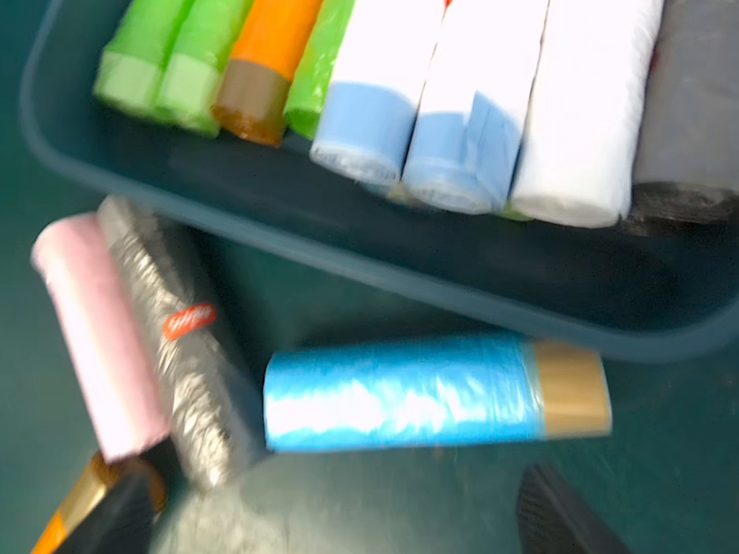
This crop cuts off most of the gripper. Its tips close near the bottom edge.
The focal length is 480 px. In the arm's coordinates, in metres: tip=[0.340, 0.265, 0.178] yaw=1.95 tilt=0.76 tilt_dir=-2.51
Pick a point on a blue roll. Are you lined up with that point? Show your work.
Blue roll: pixel (401, 392)
Where the gripper would land if lowered vertically: (390, 438)
Offset right in the picture ≈ 0.005 m
Offset up in the picture ≈ 0.018 m
Picture right, in the arm's axes = (cos(yaw), sin(yaw)) = (cos(1.95), sin(1.95)) = (-0.370, 0.929)
Picture up, in the arm's axes = (-sin(yaw), cos(yaw)) = (-0.929, -0.370)
Move = offset right × picture right + offset up × picture up = 0.005 × (-0.370, 0.929) + 0.018 × (-0.929, -0.370) = (-0.019, -0.002) m
Goal = tip + move = (0.340, 0.265) + (-0.019, -0.002) = (0.321, 0.263) m
Distance to move = √((-0.019)² + (-0.002)²) = 0.019 m
Lined up (within 0.02 m)? 0.019 < 0.02, so yes
